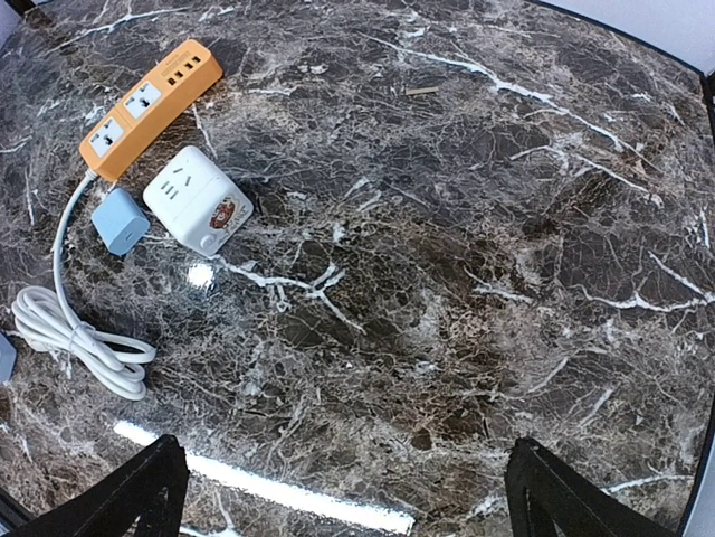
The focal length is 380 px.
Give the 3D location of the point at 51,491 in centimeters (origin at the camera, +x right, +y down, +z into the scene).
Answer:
(-30.8, 23.2, 27.0)

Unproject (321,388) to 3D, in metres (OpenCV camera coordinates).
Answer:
(-0.019, 0.088, 0.274)

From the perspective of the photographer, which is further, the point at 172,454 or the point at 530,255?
the point at 530,255

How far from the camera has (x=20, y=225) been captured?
331mm

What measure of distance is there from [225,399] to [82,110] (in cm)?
37.0

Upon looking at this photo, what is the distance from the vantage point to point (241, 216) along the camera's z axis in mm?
291

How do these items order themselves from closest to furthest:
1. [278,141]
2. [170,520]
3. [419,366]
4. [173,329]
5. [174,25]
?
[170,520] < [419,366] < [173,329] < [278,141] < [174,25]

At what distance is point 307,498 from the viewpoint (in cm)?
25.8

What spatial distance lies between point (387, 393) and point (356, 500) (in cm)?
8.9

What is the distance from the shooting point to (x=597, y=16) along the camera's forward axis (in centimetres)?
32.7

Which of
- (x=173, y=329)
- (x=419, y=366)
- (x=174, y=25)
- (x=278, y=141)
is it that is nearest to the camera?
(x=419, y=366)

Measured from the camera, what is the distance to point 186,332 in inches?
11.44

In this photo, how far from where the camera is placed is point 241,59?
0.339 m

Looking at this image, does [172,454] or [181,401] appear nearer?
[172,454]

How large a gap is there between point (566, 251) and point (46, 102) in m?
0.619

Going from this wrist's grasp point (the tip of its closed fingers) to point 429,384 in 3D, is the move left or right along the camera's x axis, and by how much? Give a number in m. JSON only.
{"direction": "right", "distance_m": 0.060}

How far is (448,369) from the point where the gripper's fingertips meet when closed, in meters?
0.192

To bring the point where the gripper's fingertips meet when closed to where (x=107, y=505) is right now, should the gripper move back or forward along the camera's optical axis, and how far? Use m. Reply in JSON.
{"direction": "back", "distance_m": 0.037}

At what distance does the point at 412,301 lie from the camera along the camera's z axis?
28.1 centimetres

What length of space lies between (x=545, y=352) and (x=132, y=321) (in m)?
0.343

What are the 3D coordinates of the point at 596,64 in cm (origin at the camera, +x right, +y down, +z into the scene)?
(26.7, -21.9, 31.0)

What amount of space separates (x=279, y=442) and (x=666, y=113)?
0.503 m

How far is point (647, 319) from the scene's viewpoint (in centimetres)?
26.0

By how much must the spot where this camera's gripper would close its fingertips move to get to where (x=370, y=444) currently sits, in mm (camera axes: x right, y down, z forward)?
(17, 77, 170)

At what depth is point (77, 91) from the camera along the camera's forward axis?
36.0 cm

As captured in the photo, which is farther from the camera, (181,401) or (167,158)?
(167,158)
